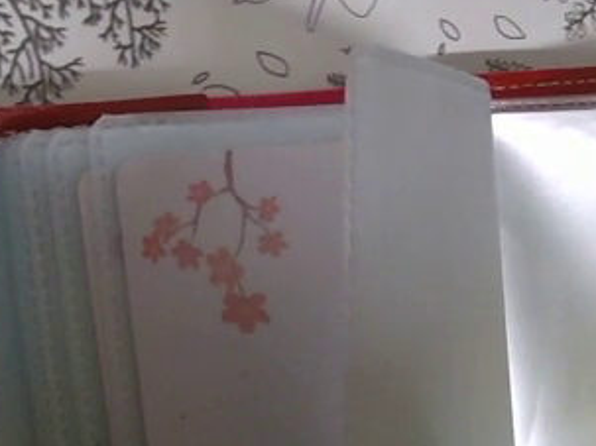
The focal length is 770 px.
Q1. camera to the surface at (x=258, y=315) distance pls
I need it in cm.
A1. Around 9.8 centimetres

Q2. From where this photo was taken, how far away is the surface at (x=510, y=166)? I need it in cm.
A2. Around 12.8 centimetres

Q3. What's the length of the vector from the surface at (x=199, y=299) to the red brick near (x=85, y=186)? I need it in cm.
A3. No red brick in this image

